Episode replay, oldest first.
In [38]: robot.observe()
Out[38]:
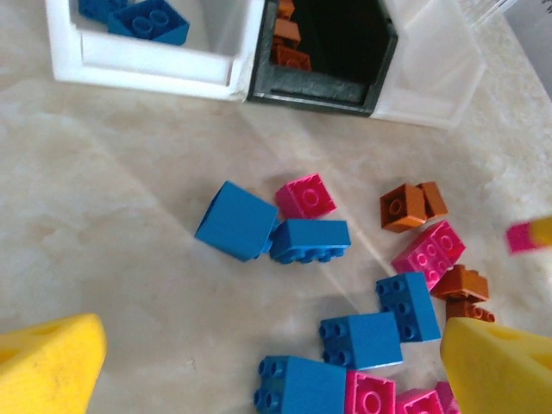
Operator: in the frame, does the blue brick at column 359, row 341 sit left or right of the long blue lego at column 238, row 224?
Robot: right
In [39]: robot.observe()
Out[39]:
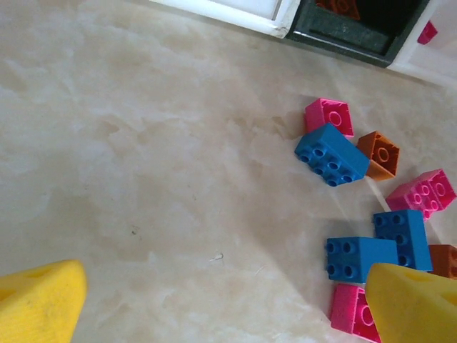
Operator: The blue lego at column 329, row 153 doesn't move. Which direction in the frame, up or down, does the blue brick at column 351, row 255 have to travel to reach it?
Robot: up
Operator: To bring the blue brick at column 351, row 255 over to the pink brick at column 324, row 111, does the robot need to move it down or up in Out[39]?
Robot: up
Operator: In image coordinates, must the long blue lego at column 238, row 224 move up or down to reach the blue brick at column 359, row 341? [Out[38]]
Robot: down
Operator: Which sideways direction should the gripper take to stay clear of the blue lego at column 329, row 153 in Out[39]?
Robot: left
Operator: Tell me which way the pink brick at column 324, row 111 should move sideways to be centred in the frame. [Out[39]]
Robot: left
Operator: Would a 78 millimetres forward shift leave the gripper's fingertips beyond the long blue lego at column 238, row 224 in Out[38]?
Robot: no
